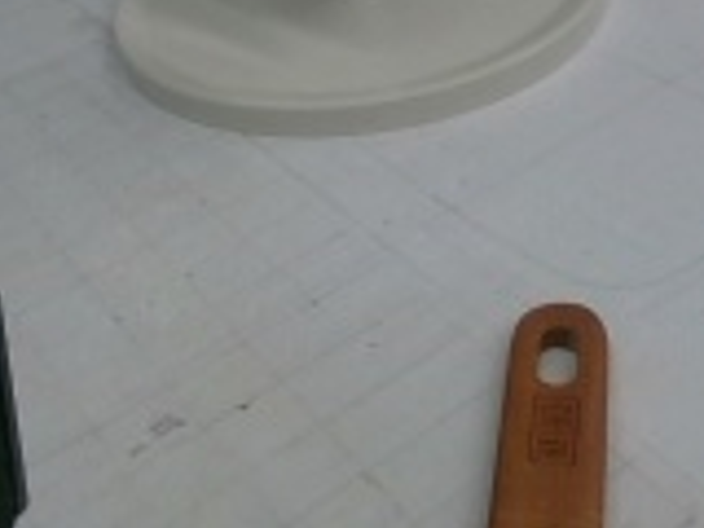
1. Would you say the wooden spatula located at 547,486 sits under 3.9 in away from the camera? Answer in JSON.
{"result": false}
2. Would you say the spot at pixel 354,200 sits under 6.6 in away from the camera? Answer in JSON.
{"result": false}
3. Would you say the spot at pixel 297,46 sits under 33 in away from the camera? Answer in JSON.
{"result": true}
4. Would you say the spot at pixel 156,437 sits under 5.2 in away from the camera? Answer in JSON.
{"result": false}
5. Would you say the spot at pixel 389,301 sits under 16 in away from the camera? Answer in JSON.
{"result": true}
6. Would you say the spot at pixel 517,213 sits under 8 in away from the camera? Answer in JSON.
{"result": false}
